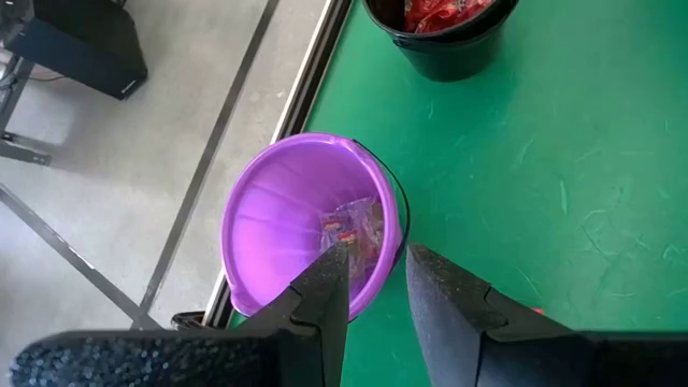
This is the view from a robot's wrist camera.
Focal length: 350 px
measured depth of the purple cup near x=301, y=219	40.4 cm.
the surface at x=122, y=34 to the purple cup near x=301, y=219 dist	230.7 cm.
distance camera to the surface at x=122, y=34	204.6 cm.
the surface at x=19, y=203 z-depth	240.3 cm.
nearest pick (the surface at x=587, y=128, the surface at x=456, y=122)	The surface at x=587, y=128.
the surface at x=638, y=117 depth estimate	31.9 cm.
